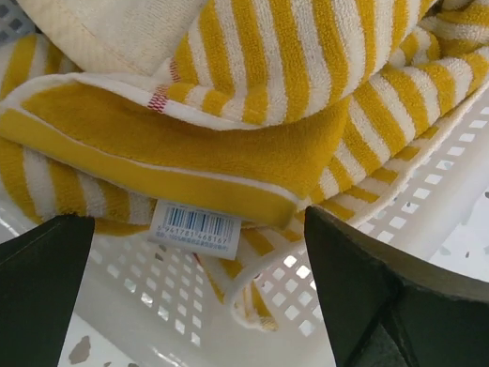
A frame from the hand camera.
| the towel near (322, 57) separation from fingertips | 80 mm |
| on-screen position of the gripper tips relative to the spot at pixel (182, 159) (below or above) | below |
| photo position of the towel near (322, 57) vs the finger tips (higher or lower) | higher |
